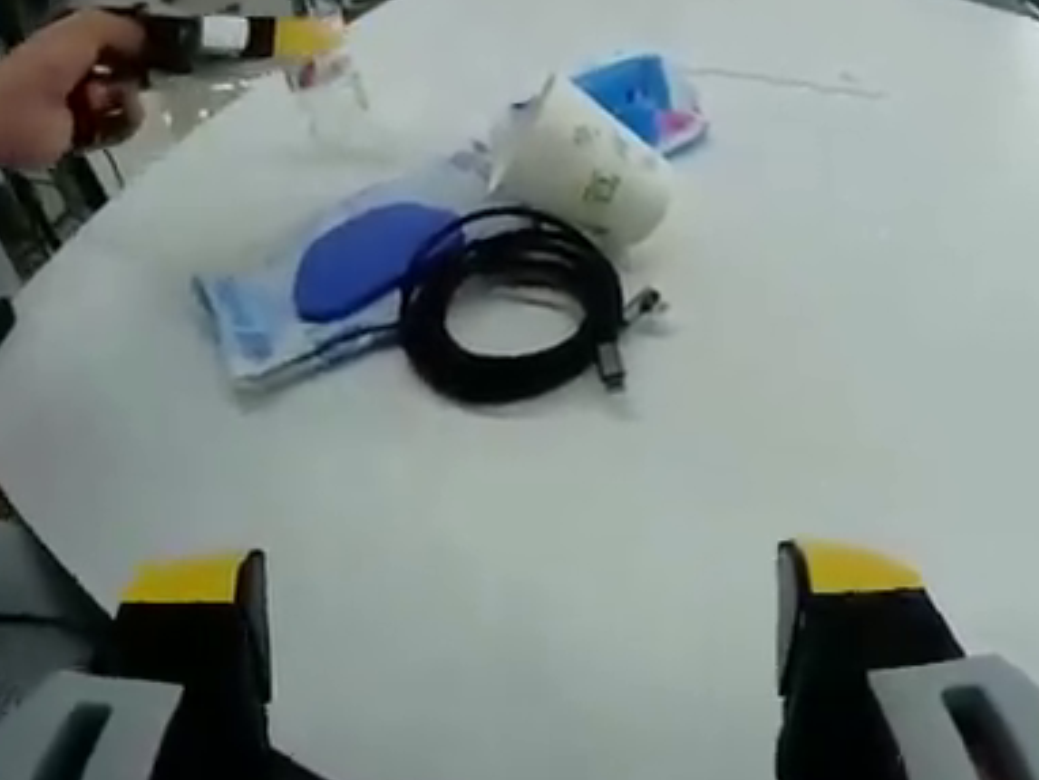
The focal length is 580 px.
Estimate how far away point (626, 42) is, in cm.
56.6
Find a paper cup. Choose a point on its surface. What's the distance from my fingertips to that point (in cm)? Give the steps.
Where the fingertips would meet: pixel (565, 547), depth ≈ 12.8 cm
Paper cup: pixel (572, 158), depth ≈ 26.9 cm
Ahead = object depth - fingertip depth = 26.9 - 12.8 = 14.1 cm
Right of the fingertips ≈ 1.5 cm
Down from the fingertips ≈ -12.9 cm
Distance = sqrt(ahead^2 + right^2 + down^2) = sqrt(14.1^2 + 1.5^2 + (-12.9)^2) = 19.2 cm
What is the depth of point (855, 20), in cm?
58.3
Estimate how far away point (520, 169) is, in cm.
27.1
